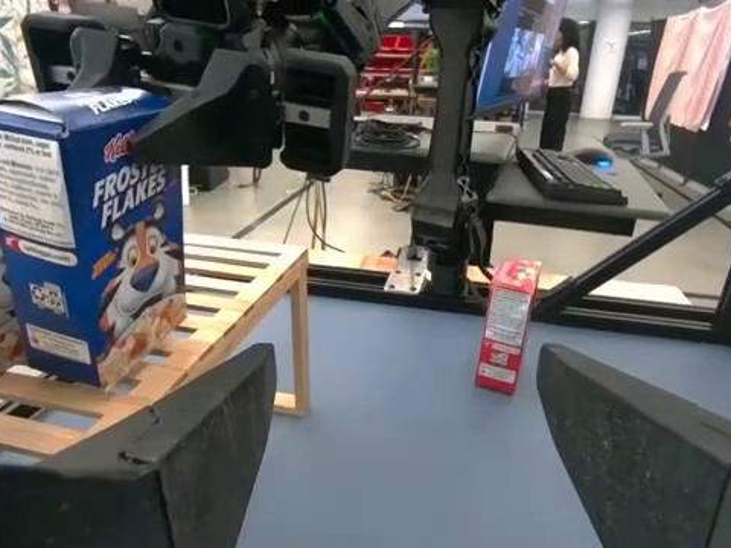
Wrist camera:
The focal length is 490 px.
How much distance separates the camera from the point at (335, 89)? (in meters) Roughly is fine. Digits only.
0.24
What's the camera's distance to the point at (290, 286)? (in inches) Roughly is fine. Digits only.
15
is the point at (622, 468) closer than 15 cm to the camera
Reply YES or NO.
YES
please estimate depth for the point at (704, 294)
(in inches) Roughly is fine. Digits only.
100
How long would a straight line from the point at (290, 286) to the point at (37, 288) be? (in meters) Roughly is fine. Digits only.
0.20
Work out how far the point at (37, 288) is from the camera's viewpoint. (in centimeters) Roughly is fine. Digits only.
20
